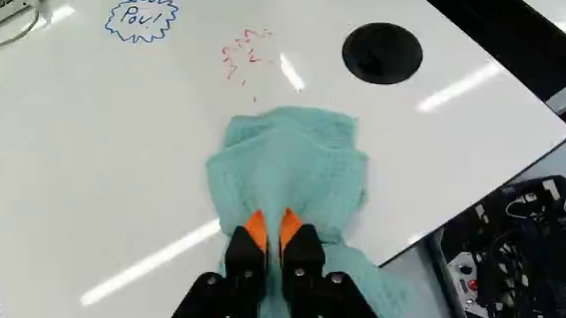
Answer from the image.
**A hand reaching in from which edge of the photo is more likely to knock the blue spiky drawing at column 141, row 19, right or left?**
left

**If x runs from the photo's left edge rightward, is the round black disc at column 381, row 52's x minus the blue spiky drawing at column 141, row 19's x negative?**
no

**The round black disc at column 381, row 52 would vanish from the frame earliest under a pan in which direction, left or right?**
left

